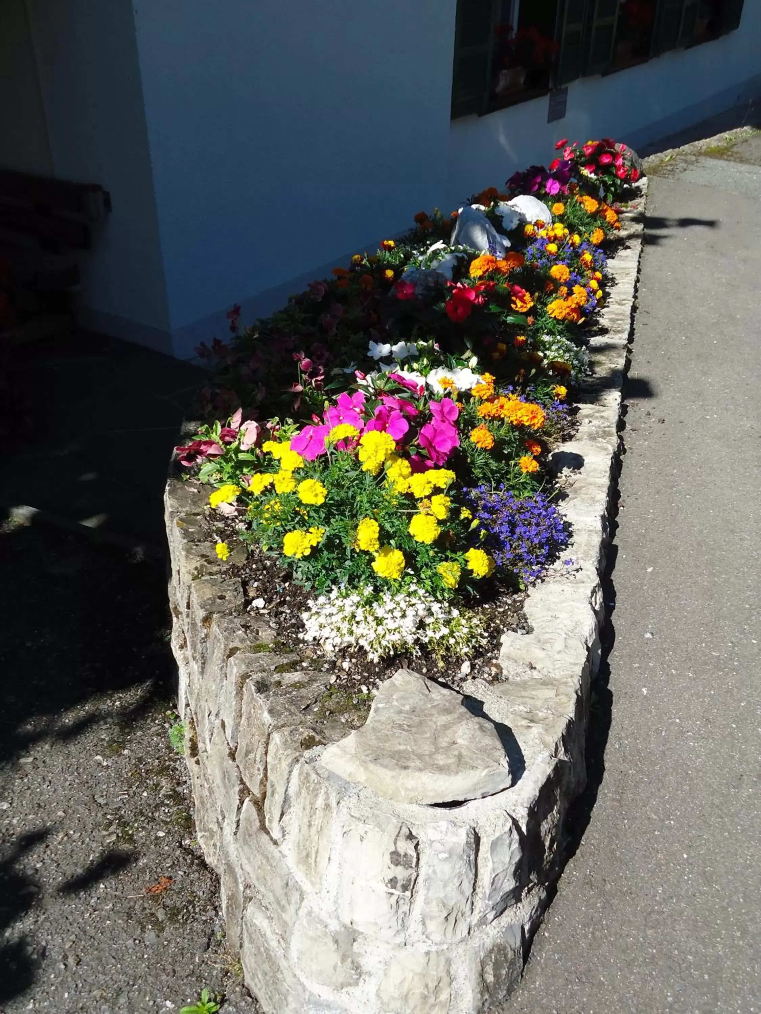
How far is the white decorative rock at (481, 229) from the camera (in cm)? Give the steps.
Opposite edges: (452, 230), (510, 244)
Actual size ≈ 33.7 cm
Size in pixels = √((510 − 452)² + (244 − 230)²) = 60 px
Focal length ≈ 910 px
Depth = focal length × actual size / size in pixels = 910 × 33.7 / 60 = 511.1 cm
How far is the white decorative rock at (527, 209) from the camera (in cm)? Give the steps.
Opposite edges: (518, 195), (548, 224)
Actual size ≈ 26.8 cm
Size in pixels = √((548 − 518)² + (224 − 195)²) = 42 px
Depth = focal length × actual size / size in pixels = 910 × 26.8 / 42 = 580.7 cm
